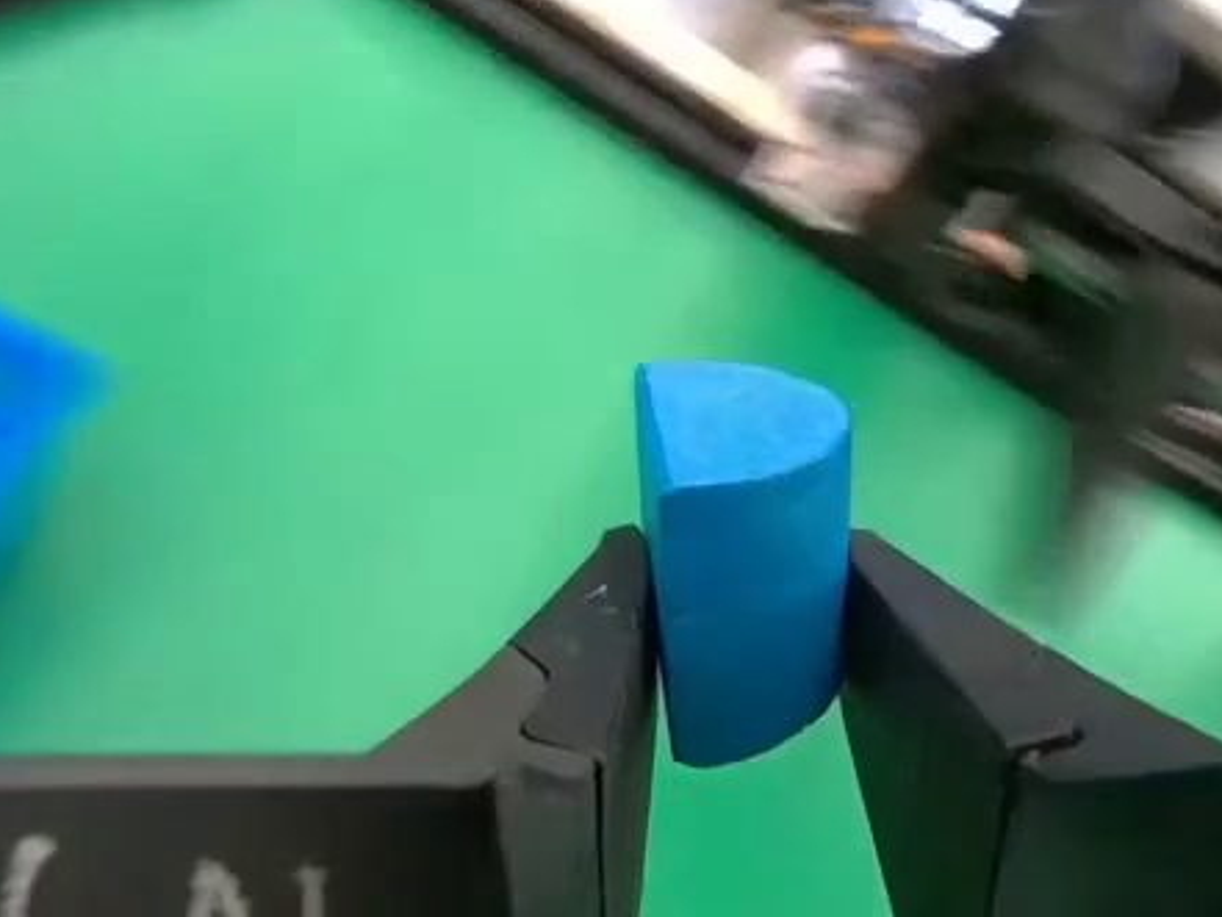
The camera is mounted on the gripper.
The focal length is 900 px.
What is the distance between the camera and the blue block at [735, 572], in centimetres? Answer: Approximately 8.4 centimetres
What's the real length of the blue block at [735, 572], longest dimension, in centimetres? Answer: Approximately 4.3 centimetres
